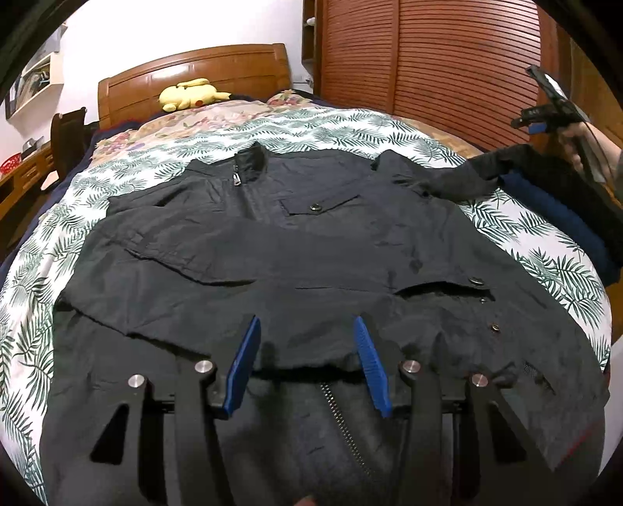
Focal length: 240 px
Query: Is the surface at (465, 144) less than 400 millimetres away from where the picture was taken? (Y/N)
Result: N
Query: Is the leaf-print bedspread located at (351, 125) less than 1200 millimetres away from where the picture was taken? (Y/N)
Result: Y
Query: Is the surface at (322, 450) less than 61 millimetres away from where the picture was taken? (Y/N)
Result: N
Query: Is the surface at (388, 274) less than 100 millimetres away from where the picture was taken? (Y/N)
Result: N
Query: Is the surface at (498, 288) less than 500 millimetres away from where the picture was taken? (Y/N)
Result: Y
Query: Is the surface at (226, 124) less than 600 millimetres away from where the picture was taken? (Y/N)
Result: N
